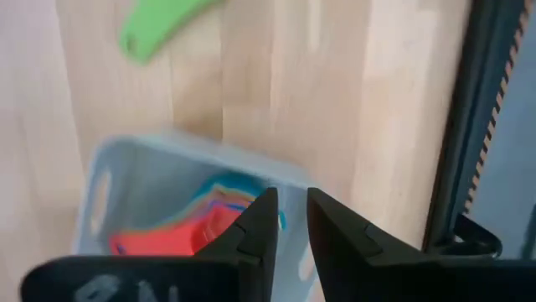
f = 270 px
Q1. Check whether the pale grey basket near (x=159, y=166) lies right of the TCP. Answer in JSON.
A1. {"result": false}

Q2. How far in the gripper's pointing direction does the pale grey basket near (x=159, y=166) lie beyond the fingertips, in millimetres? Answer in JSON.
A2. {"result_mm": 154}

